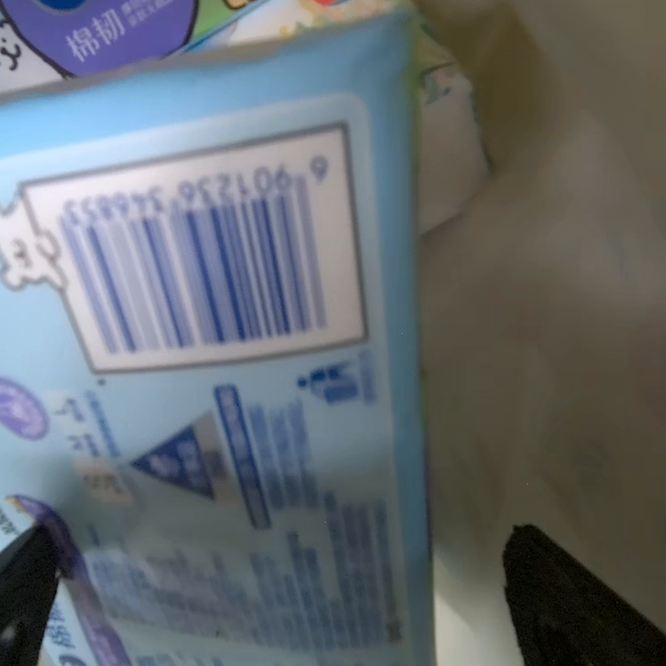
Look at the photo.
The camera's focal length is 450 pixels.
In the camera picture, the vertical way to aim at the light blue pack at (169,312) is up.
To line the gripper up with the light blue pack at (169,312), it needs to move 0.015 m to the left.
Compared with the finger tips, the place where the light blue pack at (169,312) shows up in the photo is higher.
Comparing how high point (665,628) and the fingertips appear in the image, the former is lower.
